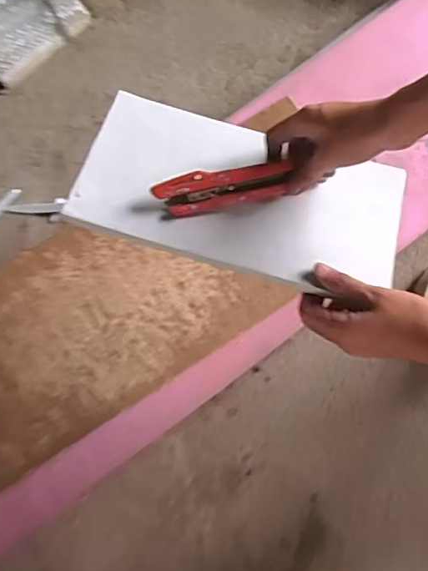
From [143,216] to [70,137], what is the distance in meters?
0.36

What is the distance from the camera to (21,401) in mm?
686

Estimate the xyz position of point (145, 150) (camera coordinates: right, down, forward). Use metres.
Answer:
(-0.060, -0.122, 0.487)

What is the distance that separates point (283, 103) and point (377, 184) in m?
0.28

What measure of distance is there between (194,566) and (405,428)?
30.3 centimetres

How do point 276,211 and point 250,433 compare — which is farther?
point 250,433

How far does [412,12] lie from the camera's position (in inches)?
27.98

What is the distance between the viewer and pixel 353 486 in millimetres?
742

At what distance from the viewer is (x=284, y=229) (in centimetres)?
46.8

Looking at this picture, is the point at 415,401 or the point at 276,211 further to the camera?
the point at 415,401

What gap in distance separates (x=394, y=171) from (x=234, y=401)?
0.38 metres

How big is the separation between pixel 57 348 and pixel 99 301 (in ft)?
0.24

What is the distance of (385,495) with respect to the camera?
2.425 ft

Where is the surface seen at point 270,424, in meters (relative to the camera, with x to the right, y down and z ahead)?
(0.074, 0.168, 0.748)

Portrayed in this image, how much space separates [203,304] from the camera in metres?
0.70

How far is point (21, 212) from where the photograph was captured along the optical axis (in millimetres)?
758

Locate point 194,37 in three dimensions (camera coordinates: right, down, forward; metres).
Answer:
(-0.028, -0.366, 0.777)

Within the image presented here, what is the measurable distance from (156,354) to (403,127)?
0.42 m

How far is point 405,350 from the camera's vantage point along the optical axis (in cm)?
43.0

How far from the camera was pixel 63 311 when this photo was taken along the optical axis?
696mm
